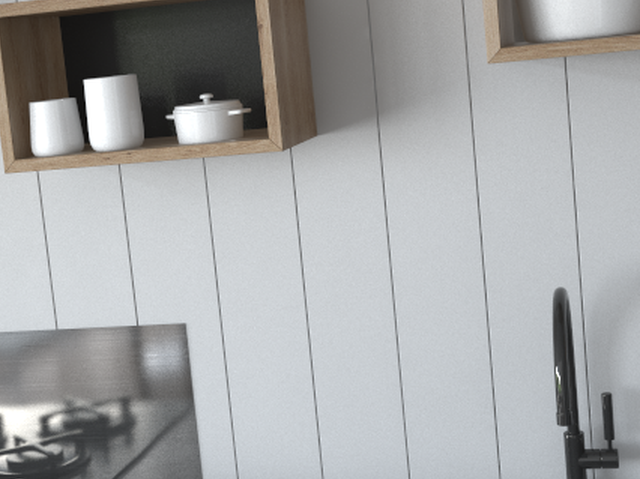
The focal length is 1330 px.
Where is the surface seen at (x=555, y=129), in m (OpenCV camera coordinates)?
(0.37, -0.17, 2.12)

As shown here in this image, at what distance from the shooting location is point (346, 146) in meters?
2.19

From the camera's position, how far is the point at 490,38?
1.84m

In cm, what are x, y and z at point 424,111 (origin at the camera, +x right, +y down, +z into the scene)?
(17, -21, 216)

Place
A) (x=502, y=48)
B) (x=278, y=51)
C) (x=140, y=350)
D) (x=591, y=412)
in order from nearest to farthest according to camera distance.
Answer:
(x=502, y=48)
(x=278, y=51)
(x=591, y=412)
(x=140, y=350)

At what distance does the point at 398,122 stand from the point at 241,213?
1.02ft

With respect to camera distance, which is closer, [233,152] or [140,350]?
[233,152]

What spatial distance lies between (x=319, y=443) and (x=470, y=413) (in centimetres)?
27

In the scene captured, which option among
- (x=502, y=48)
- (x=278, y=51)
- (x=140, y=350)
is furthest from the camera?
(x=140, y=350)

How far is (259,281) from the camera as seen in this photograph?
2.26 meters

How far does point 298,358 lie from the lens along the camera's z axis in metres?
2.27

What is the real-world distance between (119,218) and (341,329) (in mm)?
432

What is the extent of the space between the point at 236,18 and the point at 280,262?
415 millimetres

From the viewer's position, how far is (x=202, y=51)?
2.21 meters

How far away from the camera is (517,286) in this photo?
217 cm

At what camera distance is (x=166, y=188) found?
7.45ft

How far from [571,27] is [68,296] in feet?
3.33

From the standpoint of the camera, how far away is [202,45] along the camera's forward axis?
221 cm

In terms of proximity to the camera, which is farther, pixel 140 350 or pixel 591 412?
pixel 140 350

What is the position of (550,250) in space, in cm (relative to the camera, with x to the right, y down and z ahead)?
(37, 2, 215)

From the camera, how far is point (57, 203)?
2315 millimetres

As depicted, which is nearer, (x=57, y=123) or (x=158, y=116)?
(x=57, y=123)
